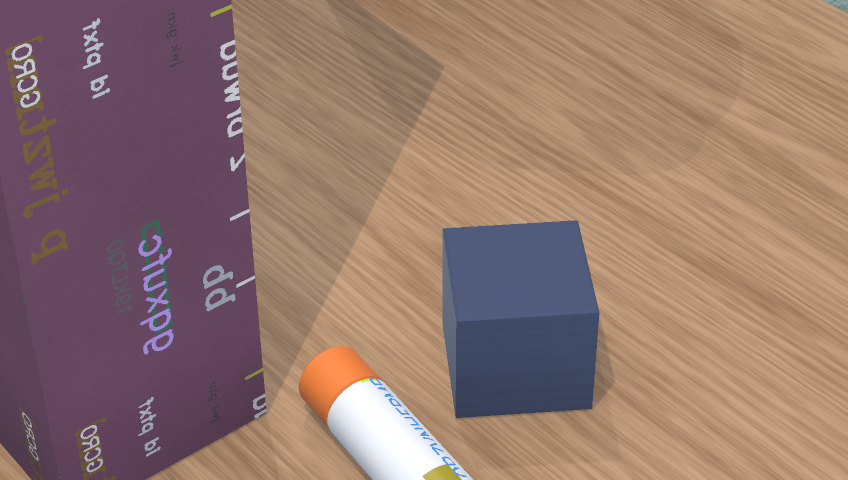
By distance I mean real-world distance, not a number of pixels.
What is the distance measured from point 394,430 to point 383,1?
204 mm

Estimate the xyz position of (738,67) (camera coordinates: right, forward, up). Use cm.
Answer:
(9.5, 56.4, 5.2)

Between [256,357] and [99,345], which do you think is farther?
[256,357]

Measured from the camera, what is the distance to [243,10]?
1.934 ft

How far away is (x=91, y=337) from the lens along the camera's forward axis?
402 mm

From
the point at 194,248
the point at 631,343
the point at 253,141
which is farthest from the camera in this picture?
the point at 253,141

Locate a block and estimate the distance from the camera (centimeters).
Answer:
(519,318), 43.3 centimeters

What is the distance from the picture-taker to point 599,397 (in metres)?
0.459

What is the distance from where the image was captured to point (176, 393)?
42.9 cm

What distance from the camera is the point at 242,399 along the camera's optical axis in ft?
1.462

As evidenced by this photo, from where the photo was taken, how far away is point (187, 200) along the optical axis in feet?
1.308

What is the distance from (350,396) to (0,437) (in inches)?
3.34

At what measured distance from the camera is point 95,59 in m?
0.362

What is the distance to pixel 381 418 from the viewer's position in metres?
0.430

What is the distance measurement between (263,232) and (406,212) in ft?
0.130

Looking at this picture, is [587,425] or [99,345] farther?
[587,425]

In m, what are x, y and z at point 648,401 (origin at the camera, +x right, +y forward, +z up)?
(0.055, 0.458, -0.040)

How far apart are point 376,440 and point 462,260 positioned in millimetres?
50
